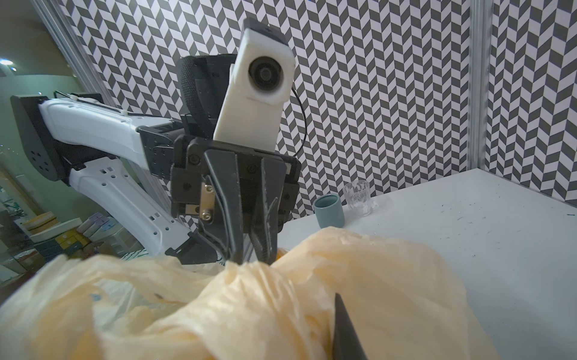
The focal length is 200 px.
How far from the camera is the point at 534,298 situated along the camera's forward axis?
285 mm

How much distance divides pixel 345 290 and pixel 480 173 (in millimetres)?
708

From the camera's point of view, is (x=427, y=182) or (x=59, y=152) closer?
(x=59, y=152)

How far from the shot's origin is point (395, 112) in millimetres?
598

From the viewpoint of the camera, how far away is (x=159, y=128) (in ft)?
0.826

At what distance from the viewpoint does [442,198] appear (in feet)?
1.833

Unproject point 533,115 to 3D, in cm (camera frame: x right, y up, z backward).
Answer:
(51.5, 14.3, -43.9)

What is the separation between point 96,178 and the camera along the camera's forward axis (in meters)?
0.324

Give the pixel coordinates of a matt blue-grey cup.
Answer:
[330,215]

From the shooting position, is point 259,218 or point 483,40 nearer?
point 259,218

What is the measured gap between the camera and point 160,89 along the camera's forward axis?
0.577 meters

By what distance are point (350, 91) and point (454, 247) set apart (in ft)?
1.433

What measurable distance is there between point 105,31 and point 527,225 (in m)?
1.075

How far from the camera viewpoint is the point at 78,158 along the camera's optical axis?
1.049 ft

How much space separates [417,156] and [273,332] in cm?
71.0

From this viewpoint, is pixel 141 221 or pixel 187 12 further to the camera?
pixel 187 12

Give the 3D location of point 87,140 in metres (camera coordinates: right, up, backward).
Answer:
(-0.298, 0.060, -0.286)

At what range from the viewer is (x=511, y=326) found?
0.261 metres
